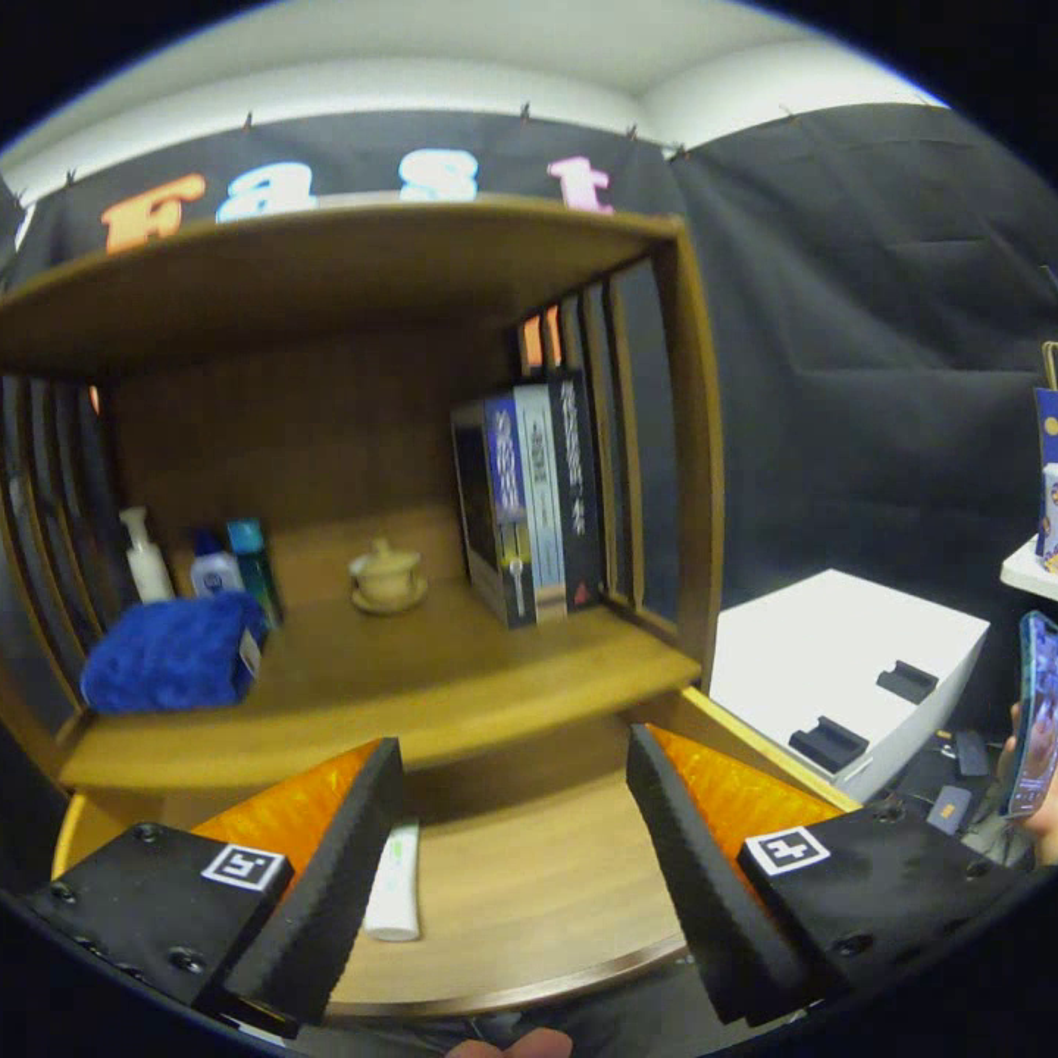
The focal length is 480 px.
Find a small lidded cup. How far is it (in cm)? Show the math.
Position in the image: (387, 576)
Edges: (349, 580), (421, 572)
Span in the image = √((421 - 349)² + (580 - 572)²) = 72 px
Actual span ≈ 8.6 cm
Depth = focal length × actual span / span in the image = 480 × 8.6 / 72 = 57.3 cm
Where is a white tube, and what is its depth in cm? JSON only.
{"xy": [396, 882], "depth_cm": 26.7}
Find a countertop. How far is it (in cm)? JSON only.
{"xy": [438, 691], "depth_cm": 37.8}
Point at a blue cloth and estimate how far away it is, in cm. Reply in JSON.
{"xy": [174, 654], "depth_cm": 35.0}
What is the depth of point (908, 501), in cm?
86.3
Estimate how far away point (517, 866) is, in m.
0.292
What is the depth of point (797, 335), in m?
1.013
